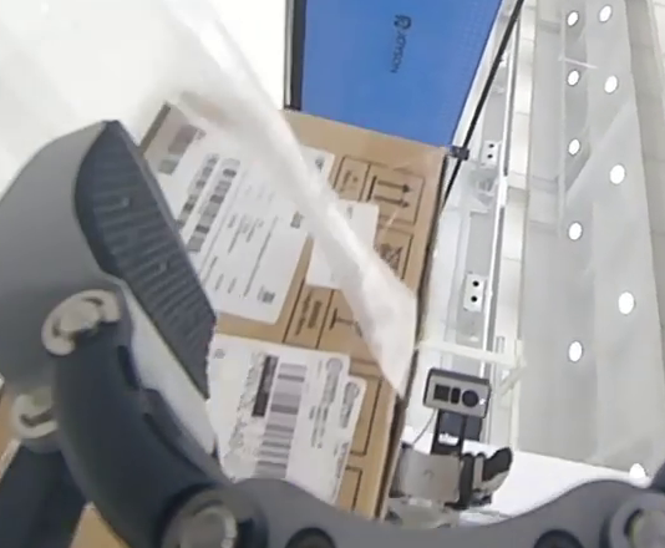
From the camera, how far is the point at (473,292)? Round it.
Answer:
279 in
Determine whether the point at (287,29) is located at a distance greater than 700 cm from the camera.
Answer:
no
